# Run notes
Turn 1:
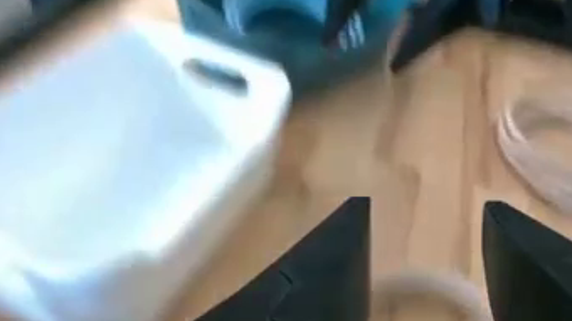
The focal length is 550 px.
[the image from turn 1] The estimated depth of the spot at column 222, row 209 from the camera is 34.8 centimeters.
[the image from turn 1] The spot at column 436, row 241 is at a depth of 37.8 centimeters.
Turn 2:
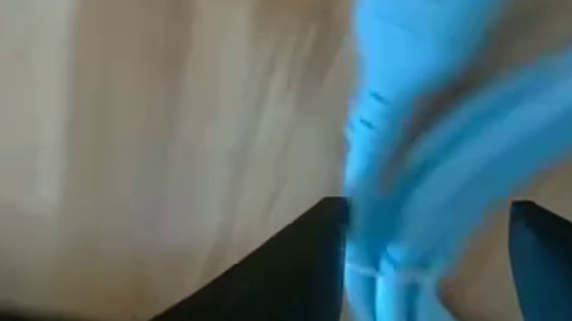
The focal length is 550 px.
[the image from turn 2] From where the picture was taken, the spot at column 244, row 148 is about 11.6 centimeters away.
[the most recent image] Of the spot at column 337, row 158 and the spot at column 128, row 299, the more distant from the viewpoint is the spot at column 128, row 299.
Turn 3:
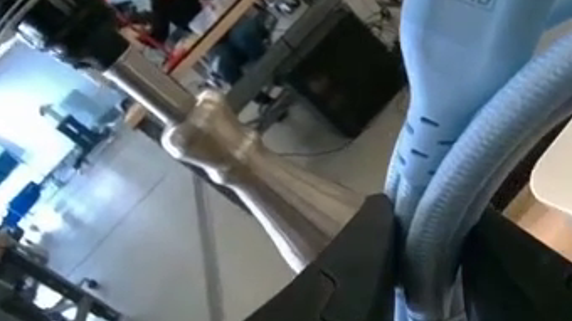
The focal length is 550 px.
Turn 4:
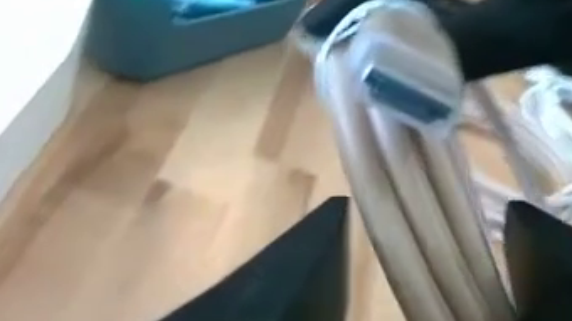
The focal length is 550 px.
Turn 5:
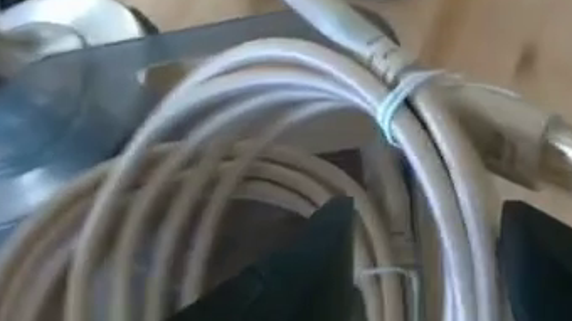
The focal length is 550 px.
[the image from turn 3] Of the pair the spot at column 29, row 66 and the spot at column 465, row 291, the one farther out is the spot at column 29, row 66.
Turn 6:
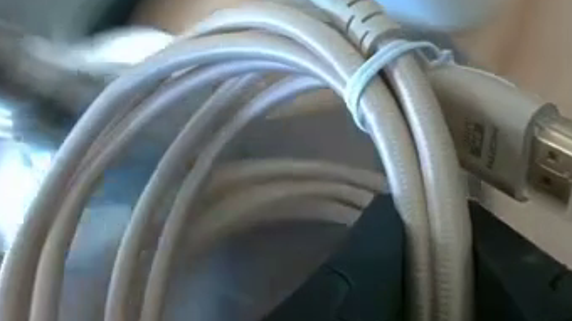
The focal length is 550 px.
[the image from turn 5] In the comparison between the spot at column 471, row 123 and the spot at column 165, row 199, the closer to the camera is the spot at column 471, row 123.
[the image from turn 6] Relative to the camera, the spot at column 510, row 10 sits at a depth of 24.5 centimeters.
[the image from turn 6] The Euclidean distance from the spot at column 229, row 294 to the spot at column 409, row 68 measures 10.3 centimeters.
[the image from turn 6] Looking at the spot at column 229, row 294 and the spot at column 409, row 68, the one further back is the spot at column 229, row 294.
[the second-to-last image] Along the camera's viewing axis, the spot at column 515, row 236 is 9.0 centimeters out.
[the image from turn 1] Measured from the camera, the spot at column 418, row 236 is 38.2 centimeters away.
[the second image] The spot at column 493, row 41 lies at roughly 9.2 centimeters from the camera.
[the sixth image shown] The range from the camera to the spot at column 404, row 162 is 8.8 centimeters.
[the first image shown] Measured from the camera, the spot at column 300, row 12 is 51.8 centimeters away.
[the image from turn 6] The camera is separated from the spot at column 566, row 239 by 19.2 centimeters.
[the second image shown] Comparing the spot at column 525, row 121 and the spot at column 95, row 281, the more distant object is the spot at column 95, row 281.
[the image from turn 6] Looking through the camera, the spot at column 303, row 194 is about 16.5 centimeters away.
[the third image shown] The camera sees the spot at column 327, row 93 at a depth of 271.7 centimeters.
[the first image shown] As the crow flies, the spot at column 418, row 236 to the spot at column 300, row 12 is 25.1 centimeters.
